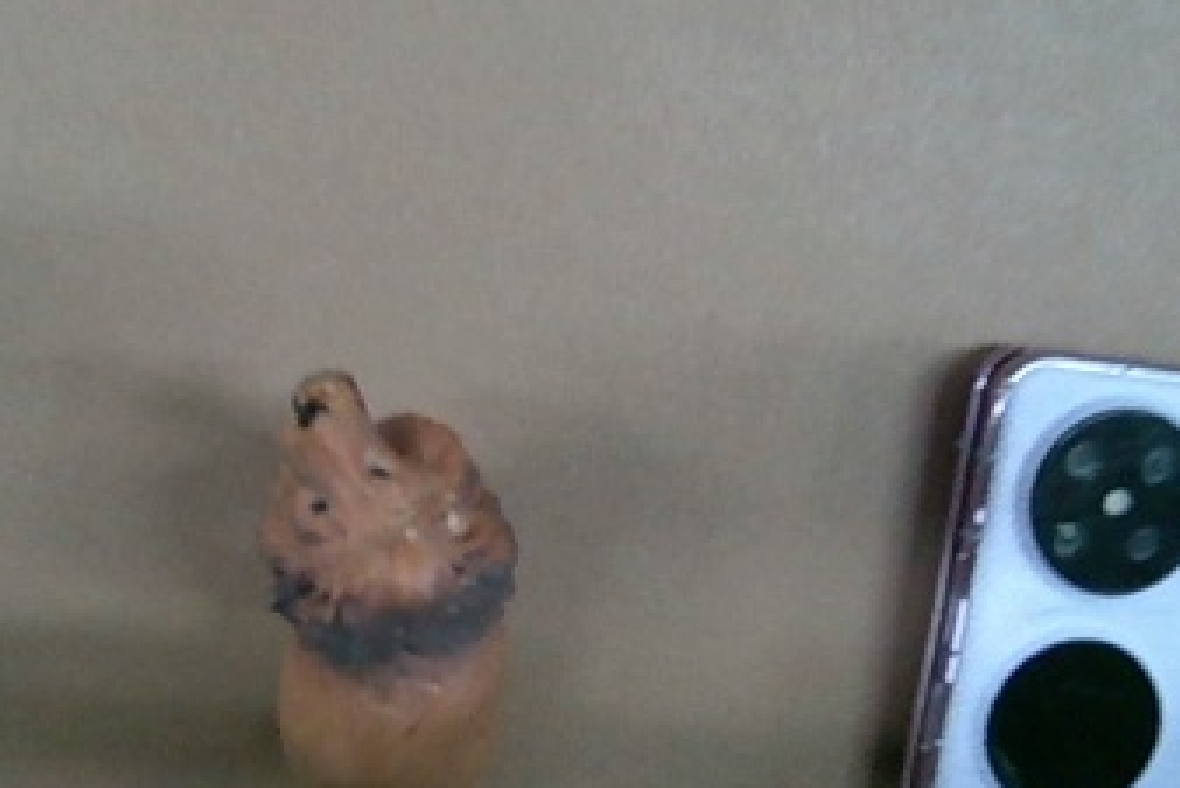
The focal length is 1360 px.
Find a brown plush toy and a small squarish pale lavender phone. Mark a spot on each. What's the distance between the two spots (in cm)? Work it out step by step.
Brown plush toy: at (390, 548), depth ≈ 15.7 cm
Small squarish pale lavender phone: at (1167, 534), depth ≈ 22.3 cm
Difference in the image plane ≈ 12.5 cm
Depth difference = 22.3 - 15.7 = 6.6 cm
Distance = sqrt(difference in the image plane^2 + depth difference^2) = sqrt(12.5^2 + 6.6^2) = 14.1 cm
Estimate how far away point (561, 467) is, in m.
0.230
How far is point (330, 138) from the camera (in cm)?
21.9
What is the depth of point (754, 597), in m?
0.235
